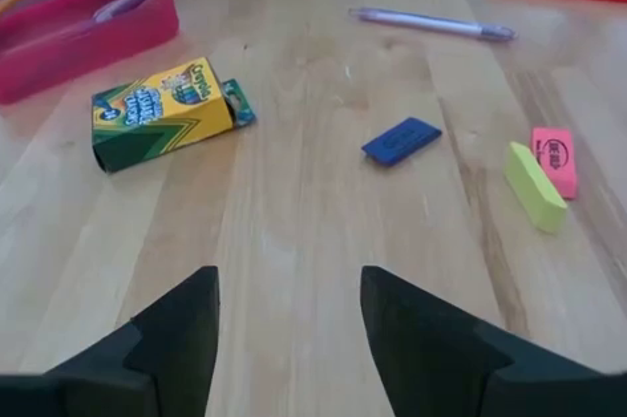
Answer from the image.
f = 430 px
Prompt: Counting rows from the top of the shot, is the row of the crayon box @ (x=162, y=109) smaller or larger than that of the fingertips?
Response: Smaller

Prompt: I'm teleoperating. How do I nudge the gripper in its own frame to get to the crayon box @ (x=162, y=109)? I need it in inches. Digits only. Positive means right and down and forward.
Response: [-2.9, -0.8, 8.3]

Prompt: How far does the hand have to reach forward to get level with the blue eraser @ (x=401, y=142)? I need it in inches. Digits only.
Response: 6.4

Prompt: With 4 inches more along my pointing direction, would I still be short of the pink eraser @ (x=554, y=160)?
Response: Yes

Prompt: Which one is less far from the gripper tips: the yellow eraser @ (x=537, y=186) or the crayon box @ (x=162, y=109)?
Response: yellow eraser

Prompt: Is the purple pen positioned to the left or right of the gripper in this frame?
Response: right

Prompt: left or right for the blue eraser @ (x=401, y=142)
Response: right

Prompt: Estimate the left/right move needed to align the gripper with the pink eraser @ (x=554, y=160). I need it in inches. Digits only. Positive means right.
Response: 5.9

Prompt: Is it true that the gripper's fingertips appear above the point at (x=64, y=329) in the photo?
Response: Yes

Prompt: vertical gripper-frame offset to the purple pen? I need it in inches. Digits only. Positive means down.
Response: -3.2

